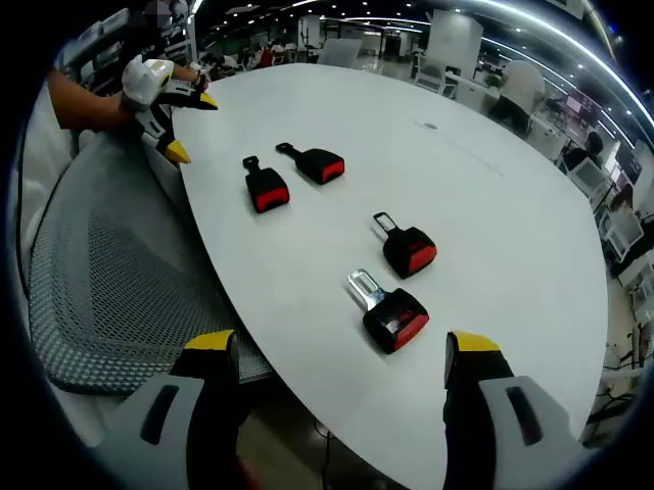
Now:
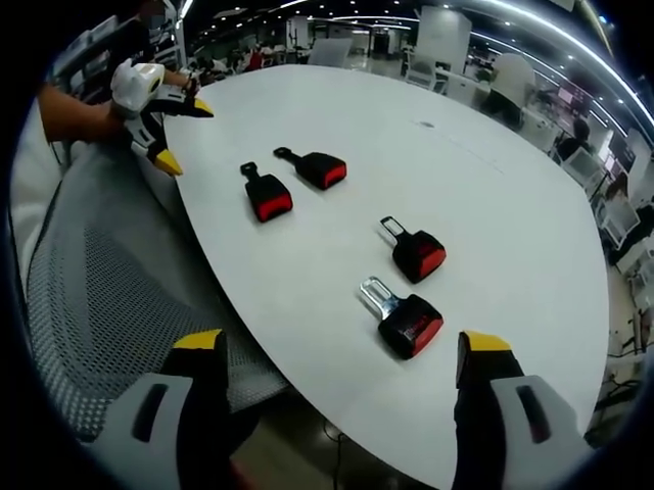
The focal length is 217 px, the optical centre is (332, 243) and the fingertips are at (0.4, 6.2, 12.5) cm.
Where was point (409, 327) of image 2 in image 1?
[393, 320]
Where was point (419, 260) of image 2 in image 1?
[408, 256]
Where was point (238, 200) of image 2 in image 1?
[238, 191]
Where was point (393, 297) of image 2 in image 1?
[380, 290]
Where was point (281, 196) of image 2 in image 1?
[278, 189]
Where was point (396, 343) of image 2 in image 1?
[380, 336]
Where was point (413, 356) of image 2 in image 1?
[396, 350]
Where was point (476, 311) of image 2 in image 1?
[466, 310]
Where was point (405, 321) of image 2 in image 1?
[389, 313]
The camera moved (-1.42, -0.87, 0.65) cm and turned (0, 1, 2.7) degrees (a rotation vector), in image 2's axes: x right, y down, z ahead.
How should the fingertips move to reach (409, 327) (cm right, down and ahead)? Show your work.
Same point in image 1: (393, 320)
Lens distortion: too large to triangulate
Depth ≈ 17.6 cm
Right of the camera ≈ 7.0 cm
Down from the camera ≈ 7.6 cm
Offset = (right, down, depth) − fingertips = (7.0, 7.6, 17.6) − (0.4, 6.2, 12.5) = (6.6, 1.4, 5.1) cm
Would the fingertips close on that exact spot? no
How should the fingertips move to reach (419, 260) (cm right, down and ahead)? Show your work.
Same point in image 1: (408, 256)
Lens distortion: too large to triangulate
Depth ≈ 21.8 cm
Right of the camera ≈ 9.3 cm
Down from the camera ≈ 1.8 cm
Offset = (right, down, depth) − fingertips = (9.3, 1.8, 21.8) − (0.4, 6.2, 12.5) = (8.9, -4.4, 9.3) cm
Would the fingertips close on that exact spot? no
